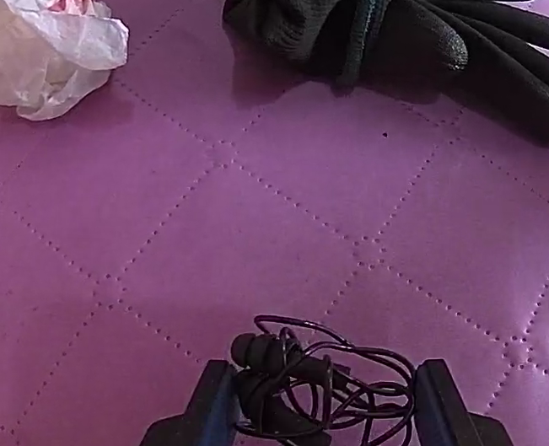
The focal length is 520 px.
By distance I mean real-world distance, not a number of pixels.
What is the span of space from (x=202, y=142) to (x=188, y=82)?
0.028 m

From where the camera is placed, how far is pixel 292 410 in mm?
117

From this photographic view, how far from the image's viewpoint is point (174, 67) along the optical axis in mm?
191

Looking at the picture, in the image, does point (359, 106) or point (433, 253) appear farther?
point (359, 106)

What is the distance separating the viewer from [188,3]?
205mm

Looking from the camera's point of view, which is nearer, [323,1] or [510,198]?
[323,1]

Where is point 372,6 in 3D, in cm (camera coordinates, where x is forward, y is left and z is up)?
(16.1, -3.2, 7.3)

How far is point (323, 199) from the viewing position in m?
0.173

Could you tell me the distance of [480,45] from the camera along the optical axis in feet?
0.555

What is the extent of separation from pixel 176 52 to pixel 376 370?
138 millimetres

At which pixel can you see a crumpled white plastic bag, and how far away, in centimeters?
(45,38), 12.9 centimeters

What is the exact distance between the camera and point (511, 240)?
16.9 centimetres

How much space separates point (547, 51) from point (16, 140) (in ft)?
0.731

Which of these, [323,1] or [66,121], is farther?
[66,121]

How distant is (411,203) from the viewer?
0.569 ft

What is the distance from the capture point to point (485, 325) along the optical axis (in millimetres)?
157

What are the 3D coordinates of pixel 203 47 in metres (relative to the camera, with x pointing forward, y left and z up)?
(0.196, 0.029, 0.069)

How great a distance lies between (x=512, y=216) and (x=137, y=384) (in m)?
0.139
